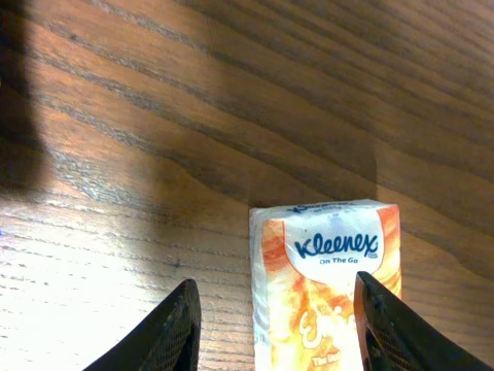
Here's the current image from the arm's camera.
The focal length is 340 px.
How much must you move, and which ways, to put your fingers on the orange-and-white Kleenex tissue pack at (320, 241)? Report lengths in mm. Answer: Right: 18mm, then up: 6mm, then forward: 24mm
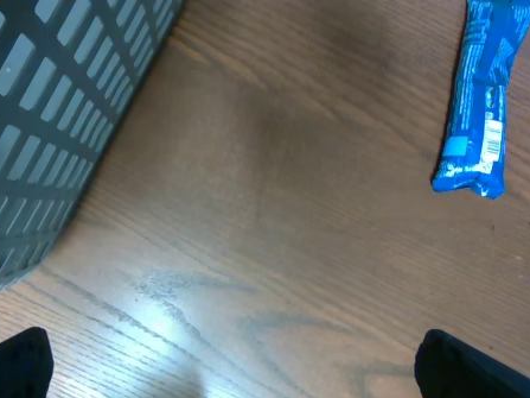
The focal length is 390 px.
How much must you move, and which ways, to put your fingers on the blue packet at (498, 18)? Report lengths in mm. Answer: Right: 249mm, then up: 80mm, then forward: 329mm
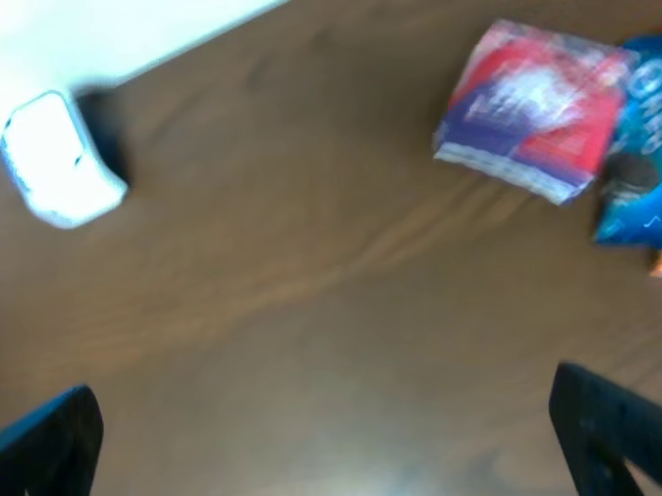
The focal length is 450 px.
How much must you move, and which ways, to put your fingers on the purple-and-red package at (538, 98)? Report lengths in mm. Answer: Right: 191mm, then up: 28mm, then forward: 327mm
